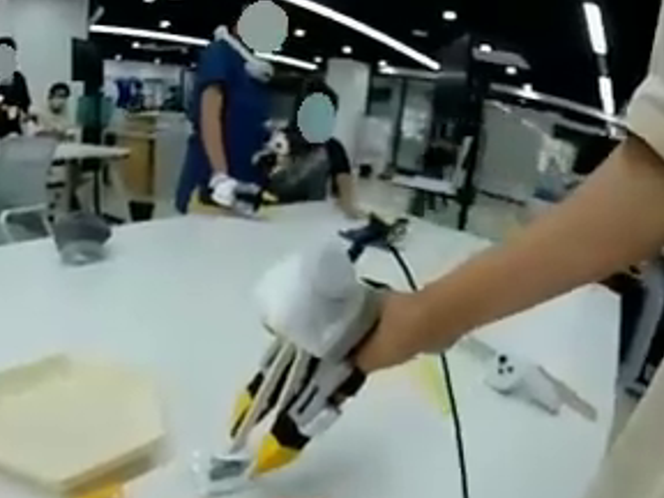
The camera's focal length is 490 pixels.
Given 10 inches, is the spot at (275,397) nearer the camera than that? No.
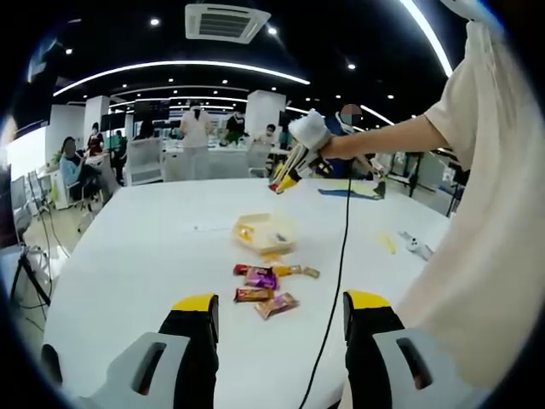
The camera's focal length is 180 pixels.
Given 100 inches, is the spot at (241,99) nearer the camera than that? No.
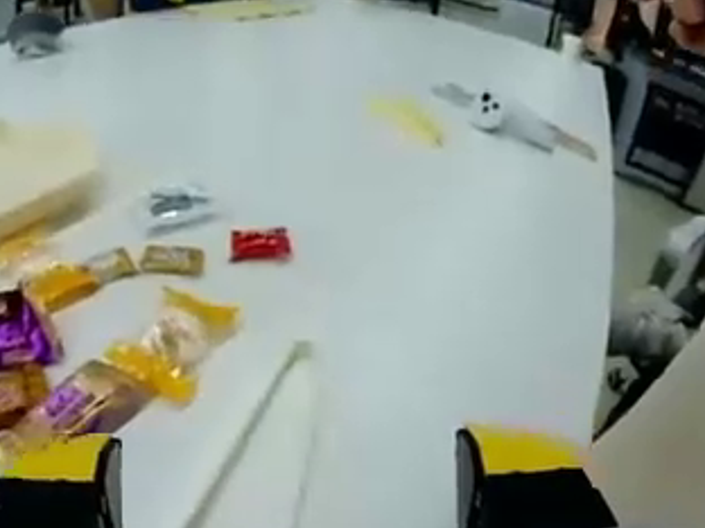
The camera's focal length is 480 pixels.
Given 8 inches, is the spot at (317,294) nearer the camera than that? No.
